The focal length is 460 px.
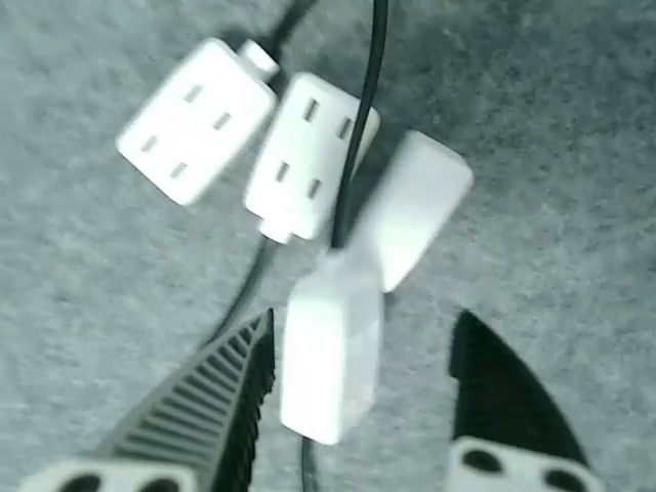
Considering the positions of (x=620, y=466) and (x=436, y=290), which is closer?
(x=436, y=290)

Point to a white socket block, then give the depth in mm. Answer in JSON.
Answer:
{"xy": [326, 359], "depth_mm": 141}

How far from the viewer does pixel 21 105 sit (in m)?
0.170

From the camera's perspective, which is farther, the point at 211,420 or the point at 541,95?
the point at 541,95

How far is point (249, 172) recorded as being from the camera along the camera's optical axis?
6.90 inches

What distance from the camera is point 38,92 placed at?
0.551ft

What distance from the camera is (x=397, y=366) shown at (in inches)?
7.85

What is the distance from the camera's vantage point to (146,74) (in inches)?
6.41

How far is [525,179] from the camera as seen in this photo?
16.7 centimetres

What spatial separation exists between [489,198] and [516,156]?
0.056 ft

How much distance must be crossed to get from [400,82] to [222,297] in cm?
10.9

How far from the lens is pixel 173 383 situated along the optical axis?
0.096 meters

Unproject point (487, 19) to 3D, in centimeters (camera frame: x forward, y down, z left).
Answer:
(14.7, -7.2, -5.1)

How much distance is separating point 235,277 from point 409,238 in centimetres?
7.5

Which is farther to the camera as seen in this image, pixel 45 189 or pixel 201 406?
pixel 45 189

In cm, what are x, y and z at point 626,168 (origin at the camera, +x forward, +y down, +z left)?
(16.2, -2.8, -10.5)

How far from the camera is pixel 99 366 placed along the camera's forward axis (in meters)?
0.210

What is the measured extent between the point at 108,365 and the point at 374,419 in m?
0.123
